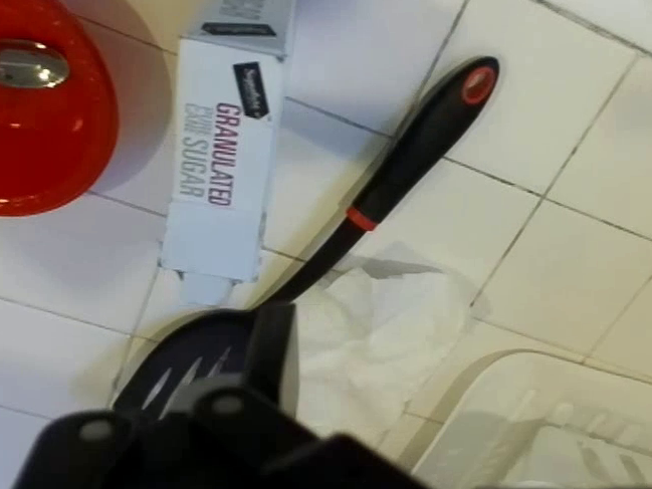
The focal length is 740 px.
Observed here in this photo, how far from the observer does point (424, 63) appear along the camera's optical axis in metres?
0.44

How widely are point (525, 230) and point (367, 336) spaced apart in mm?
140

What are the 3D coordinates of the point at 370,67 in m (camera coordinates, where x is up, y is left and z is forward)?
(0.107, -0.027, 0.445)

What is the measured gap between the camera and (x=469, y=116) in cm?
44.1

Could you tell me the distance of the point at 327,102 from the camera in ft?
1.51

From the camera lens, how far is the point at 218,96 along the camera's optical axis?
272 mm

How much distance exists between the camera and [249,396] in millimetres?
117

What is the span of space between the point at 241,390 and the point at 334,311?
404 millimetres

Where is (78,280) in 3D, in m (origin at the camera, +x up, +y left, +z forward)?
(-0.026, 0.179, 0.545)

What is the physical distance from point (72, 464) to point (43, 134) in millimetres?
392

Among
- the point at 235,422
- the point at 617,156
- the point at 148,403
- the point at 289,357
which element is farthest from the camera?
the point at 148,403

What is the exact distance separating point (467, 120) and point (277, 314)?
1.053 feet

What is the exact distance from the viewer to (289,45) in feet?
0.93

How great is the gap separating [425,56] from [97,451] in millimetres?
377

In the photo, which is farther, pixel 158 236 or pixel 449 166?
pixel 158 236

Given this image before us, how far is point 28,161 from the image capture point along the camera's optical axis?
1.483 feet

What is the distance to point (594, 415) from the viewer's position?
0.61 meters

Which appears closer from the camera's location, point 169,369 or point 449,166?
point 449,166

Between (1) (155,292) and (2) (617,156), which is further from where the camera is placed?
(1) (155,292)

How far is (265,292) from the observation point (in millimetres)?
550

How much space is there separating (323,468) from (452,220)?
0.43 m

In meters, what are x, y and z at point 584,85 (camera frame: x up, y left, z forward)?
(0.099, -0.160, 0.449)

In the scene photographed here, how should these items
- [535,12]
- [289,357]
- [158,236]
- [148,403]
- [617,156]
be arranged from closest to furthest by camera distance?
[289,357]
[535,12]
[617,156]
[158,236]
[148,403]
